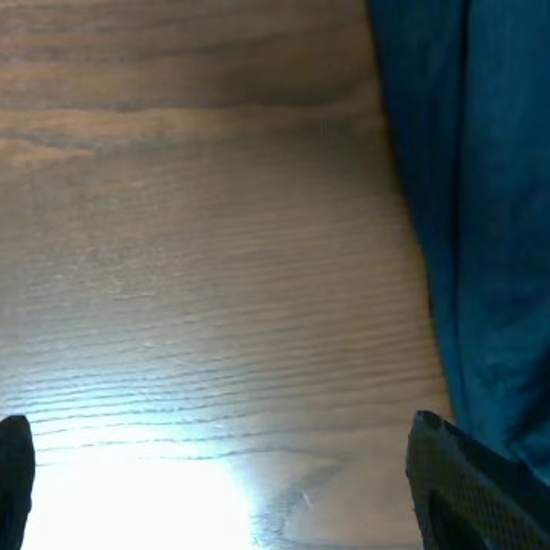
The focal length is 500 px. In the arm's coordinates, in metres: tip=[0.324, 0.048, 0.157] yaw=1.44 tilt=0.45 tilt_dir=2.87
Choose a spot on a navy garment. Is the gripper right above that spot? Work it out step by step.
Navy garment: at (549, 90)
Going straight down, the gripper lands at: (197, 345)
Error right in the picture ≈ 0.181 m
Error up in the picture ≈ 0.133 m
Picture right, in the arm's axes = (cos(yaw), sin(yaw)) = (cos(1.44), sin(1.44)) = (0.130, 0.991)
Picture up, in the arm's axes = (-sin(yaw), cos(yaw)) = (-0.991, 0.130)
Move = error right * picture right + error up * picture up = 0.181 * (0.130, 0.991) + 0.133 * (-0.991, 0.130) = (-0.108, 0.197) m
Goal = tip + move = (0.324, 0.048) + (-0.108, 0.197) = (0.216, 0.245) m
Length of the move = sqrt((-0.108)^2 + 0.197^2) = 0.225 m
Lined up (within 0.02 m)? 0.225 >= 0.02, so no
